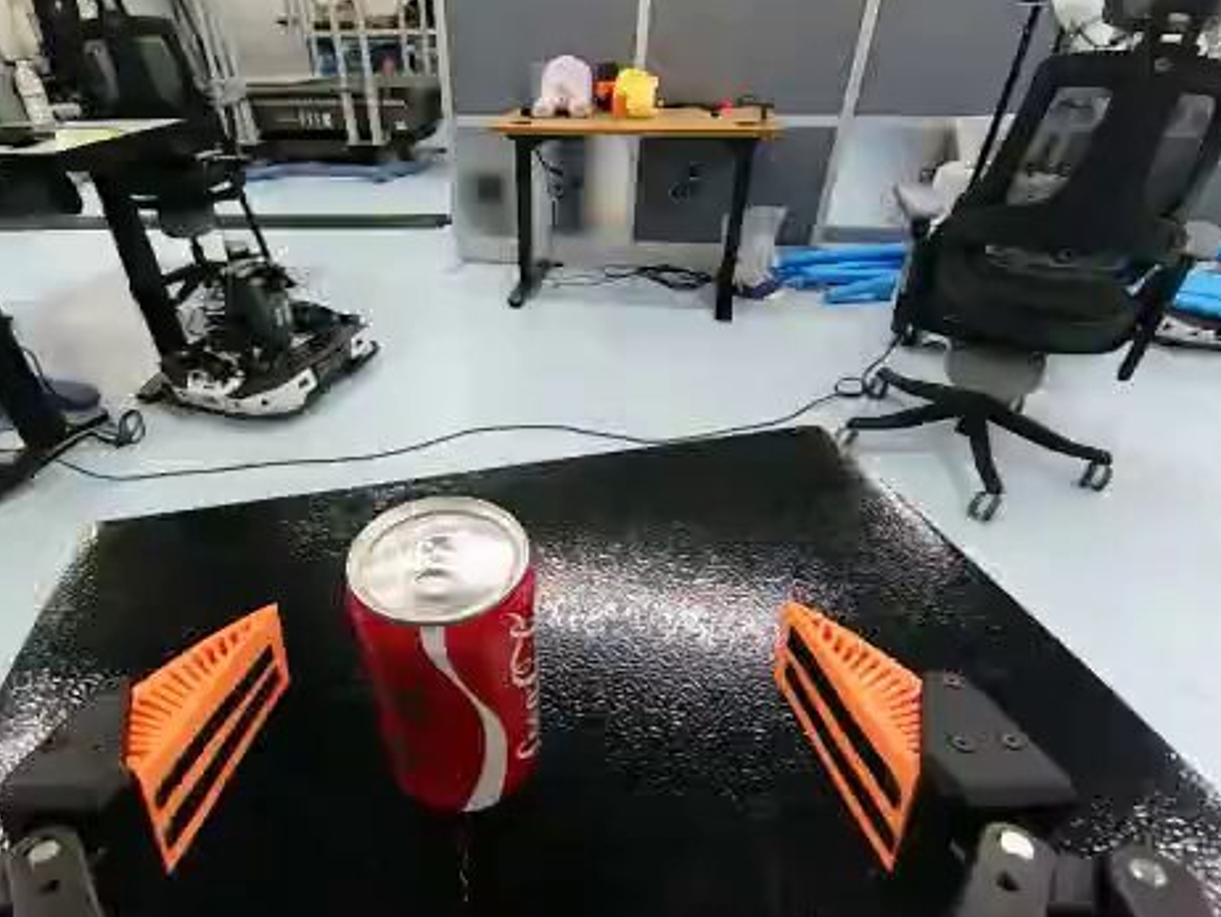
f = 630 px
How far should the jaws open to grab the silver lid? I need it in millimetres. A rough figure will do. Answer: 51
